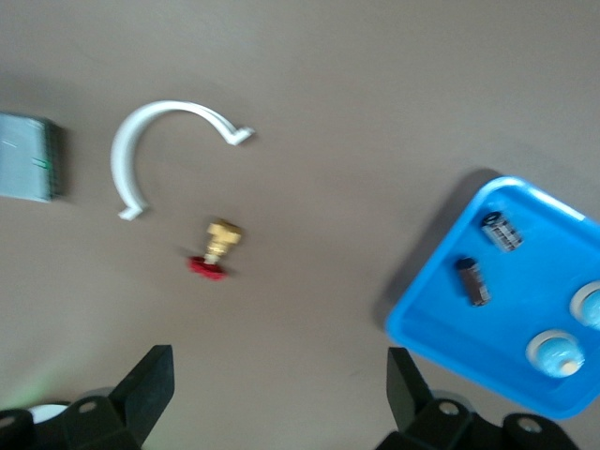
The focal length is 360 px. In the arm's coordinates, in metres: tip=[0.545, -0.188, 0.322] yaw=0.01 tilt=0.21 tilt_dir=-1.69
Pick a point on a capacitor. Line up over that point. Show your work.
Capacitor: pixel (497, 227)
Where the gripper would land: (301, 204)
Error right in the image ≈ 0.241 m
Error up in the image ≈ -0.024 m
Image right, in the arm's axes = (cos(yaw), sin(yaw)) = (cos(0.01), sin(0.01)) = (1.000, 0.010)
Image up, in the arm's axes = (-sin(yaw), cos(yaw)) = (-0.010, 1.000)
Move = error right × image right + error up × image up = 0.241 × (1.000, 0.010) + (-0.024) × (-0.010, 1.000) = (0.241, -0.022) m
Target = tip + move = (0.545, -0.188) + (0.241, -0.022) = (0.786, -0.210) m
Distance to move = √(0.241² + (-0.022)²) = 0.242 m
Lined up to begin with (within 0.02 m)? 0.242 ≥ 0.02, so no
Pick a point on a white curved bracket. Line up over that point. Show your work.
White curved bracket: pixel (136, 122)
Where the gripper would land: (301, 204)
Error right in the image ≈ -0.193 m
Error up in the image ≈ 0.109 m
Image right, in the arm's axes = (cos(yaw), sin(yaw)) = (cos(0.01), sin(0.01)) = (1.000, 0.010)
Image up, in the arm's axes = (-sin(yaw), cos(yaw)) = (-0.010, 1.000)
Move = error right × image right + error up × image up = -0.193 × (1.000, 0.010) + 0.109 × (-0.010, 1.000) = (-0.194, 0.107) m
Target = tip + move = (0.545, -0.188) + (-0.194, 0.107) = (0.351, -0.081) m
Distance to move = √((-0.194)² + 0.107²) = 0.222 m
Lined up to begin with (within 0.02 m)? 0.222 ≥ 0.02, so no
